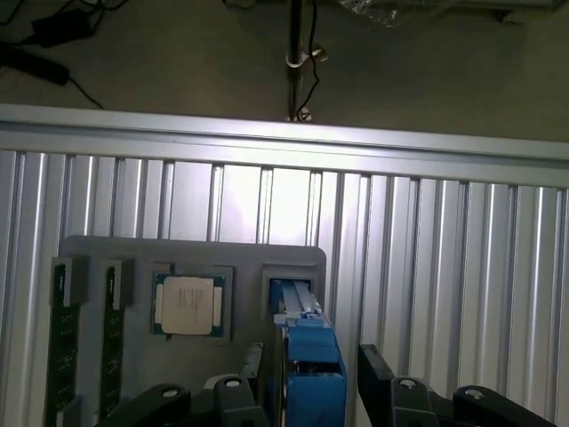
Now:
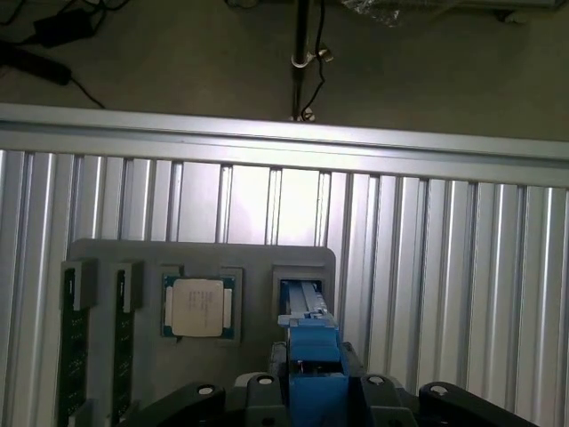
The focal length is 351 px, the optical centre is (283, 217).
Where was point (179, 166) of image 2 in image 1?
[170, 166]
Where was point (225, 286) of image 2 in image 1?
[215, 285]
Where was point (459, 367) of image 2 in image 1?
[449, 369]
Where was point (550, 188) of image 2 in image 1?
[541, 187]
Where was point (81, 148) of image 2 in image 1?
[73, 147]
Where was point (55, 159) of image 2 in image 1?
[47, 159]
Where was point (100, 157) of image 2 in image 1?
[91, 156]
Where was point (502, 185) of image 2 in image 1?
[493, 185]
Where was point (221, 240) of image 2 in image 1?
[213, 239]
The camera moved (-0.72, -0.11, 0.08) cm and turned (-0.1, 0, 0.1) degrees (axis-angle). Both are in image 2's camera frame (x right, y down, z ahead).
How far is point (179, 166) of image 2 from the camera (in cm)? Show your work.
In image 1: (170, 166)
Lens distortion: small
With the camera's turn undone = (170, 166) rotated by (0.1, 0, -0.1) degrees = (170, 166)
Disparity in x = 170 - 179 = -9 px, too small to triangulate
Depth ≈ 28.0 cm
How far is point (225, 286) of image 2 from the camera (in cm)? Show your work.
In image 1: (215, 285)
Lens distortion: small
With the camera's turn undone = (215, 285) rotated by (0.1, 0, -0.1) degrees = (215, 284)
Disparity in x = 215 - 225 = -10 px
Pixels from centre = 215 - 283 = -68 px
Depth = (focal length · move right - pixels from centre · move ahead) / disparity = (351 · (-0.72) - (-68) · 0.08) / (-10) = (-252.72 - (-5.44)) / (-10) = -247.28 / (-10) = 24.7 cm
